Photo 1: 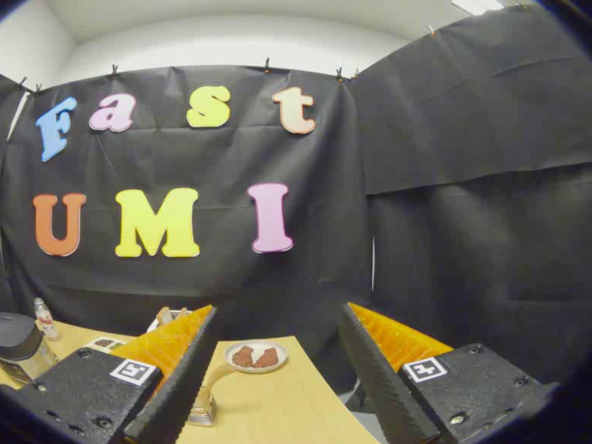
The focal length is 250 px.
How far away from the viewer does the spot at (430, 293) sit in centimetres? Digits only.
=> 79
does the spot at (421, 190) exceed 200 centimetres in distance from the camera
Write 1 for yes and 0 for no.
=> 0
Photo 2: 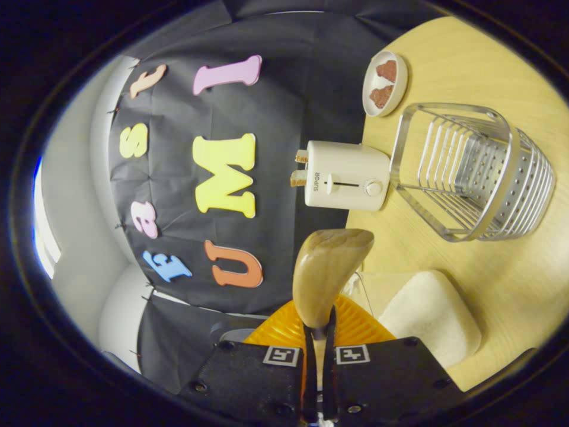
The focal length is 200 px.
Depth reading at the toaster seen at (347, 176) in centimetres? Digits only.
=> 31
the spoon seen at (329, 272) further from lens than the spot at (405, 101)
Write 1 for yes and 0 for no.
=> 0
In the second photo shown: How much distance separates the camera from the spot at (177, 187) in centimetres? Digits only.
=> 77
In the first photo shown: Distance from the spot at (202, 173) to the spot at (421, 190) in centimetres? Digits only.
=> 86
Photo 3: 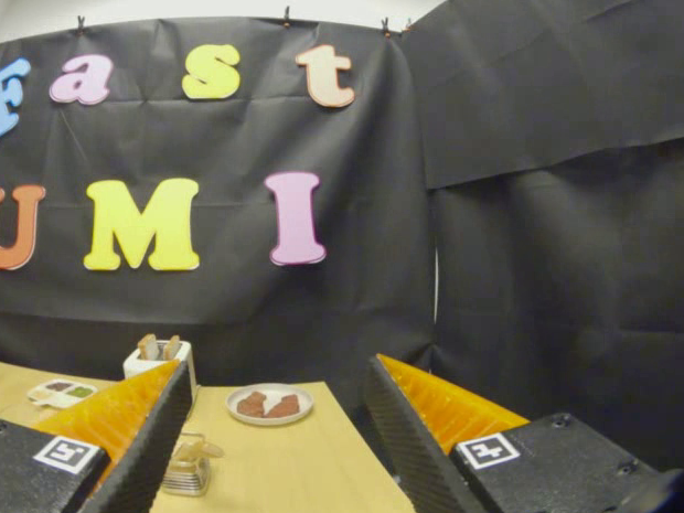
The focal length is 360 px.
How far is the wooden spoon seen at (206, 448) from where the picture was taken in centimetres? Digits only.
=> 35
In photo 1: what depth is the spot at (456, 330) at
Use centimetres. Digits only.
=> 65
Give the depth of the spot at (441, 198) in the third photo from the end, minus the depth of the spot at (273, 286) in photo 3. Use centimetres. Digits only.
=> -28
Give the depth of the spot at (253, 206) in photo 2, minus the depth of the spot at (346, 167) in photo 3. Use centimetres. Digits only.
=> -34
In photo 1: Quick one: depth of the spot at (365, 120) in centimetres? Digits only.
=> 107
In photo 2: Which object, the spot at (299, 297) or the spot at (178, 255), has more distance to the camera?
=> spot at (178, 255)
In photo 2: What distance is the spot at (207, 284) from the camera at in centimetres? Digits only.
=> 96
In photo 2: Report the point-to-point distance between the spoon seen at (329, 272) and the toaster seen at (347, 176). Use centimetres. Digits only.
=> 27
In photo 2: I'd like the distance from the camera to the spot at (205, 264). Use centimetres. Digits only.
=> 91
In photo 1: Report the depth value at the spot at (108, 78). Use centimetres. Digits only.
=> 75
